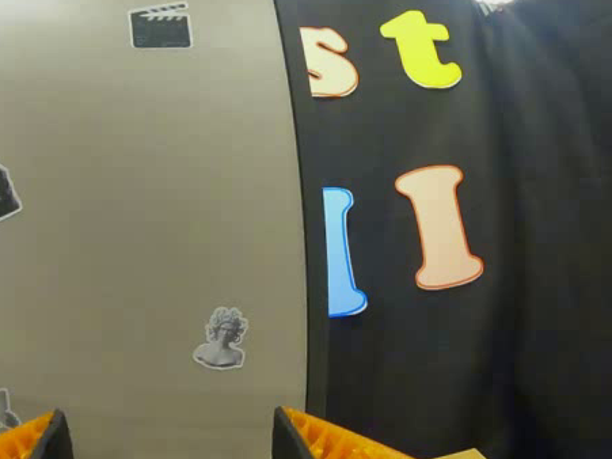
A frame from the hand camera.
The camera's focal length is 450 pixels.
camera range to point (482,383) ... 91.9 cm
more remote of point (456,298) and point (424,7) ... Point (424,7)
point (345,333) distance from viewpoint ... 91.1 cm
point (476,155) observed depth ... 104.2 cm
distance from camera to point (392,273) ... 95.2 cm
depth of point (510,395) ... 91.8 cm
